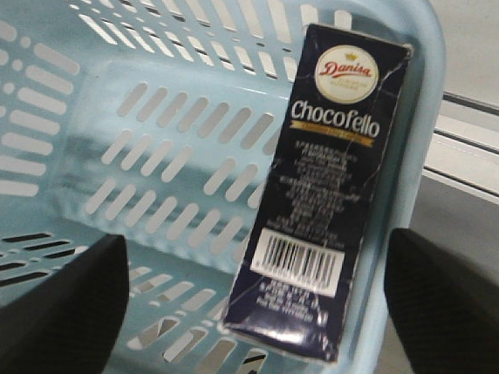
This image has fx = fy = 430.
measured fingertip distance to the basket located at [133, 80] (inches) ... 10.6
